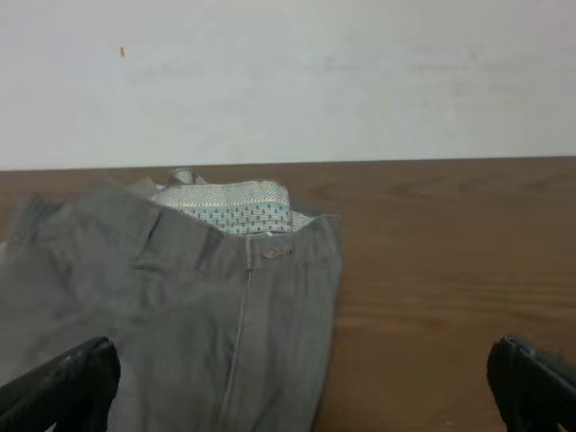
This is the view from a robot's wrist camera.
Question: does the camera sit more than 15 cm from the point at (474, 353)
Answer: yes

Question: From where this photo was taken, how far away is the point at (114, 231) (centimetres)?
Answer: That's 33.3 cm.

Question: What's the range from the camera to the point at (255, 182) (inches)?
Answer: Roughly 13.5 in.

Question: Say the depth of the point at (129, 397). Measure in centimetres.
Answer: The depth is 20.7 cm.

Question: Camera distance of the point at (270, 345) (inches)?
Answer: 9.7 in.

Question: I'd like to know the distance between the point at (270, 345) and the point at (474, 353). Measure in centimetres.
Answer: Approximately 16.5 cm.

